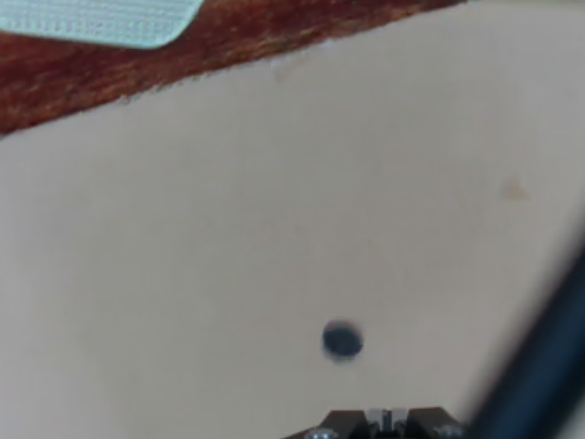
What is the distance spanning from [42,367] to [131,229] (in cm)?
8.8

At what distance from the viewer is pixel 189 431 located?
0.42m

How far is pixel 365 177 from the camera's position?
413 millimetres

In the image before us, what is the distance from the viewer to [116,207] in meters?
0.43

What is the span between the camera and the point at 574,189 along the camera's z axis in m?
0.40

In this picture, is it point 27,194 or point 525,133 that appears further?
point 27,194

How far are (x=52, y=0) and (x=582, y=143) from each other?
29.7 centimetres

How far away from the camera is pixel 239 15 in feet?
1.39

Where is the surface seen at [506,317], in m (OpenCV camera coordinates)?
(0.117, 0.053, 0.403)

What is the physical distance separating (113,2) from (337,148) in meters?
0.14

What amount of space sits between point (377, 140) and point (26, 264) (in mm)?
201

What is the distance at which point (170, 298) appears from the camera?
1.392 ft

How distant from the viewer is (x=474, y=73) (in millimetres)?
406

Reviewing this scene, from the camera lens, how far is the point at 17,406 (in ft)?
1.42

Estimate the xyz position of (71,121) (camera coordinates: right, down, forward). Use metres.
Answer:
(-0.117, -0.052, 0.429)

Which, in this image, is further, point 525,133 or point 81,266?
point 81,266

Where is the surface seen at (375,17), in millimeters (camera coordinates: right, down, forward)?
(46, -111, 416)

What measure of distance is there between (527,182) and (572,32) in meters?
0.09

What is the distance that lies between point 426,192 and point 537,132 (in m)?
0.07

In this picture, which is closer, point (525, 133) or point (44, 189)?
point (525, 133)

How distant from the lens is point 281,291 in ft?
1.37
